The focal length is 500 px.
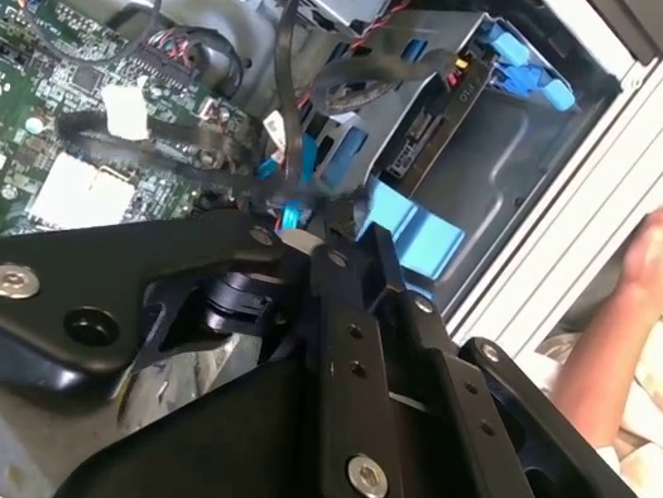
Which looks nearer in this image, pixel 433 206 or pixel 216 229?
pixel 216 229

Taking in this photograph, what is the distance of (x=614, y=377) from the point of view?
0.609 metres

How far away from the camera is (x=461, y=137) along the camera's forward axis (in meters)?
0.277

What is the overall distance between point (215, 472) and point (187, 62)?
10.17 inches

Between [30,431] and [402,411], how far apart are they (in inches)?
2.28

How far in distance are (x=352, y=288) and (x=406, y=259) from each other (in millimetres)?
112

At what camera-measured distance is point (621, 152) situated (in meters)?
0.443

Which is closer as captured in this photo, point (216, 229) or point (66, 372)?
point (66, 372)

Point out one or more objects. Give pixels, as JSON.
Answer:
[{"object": "thin black disk wire", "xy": [288, 85]}]

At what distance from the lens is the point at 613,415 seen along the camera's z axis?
0.602 metres

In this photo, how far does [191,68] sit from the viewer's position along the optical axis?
0.280 meters

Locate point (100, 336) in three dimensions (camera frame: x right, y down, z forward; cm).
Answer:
(-3.2, 1.2, 7.0)

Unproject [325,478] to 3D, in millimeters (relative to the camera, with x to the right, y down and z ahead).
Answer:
(-1, 28, 60)

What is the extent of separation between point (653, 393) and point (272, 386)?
2.575ft

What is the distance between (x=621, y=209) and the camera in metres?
0.476

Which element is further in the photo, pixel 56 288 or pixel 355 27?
pixel 355 27

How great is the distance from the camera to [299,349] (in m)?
0.094

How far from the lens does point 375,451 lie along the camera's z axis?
68 mm
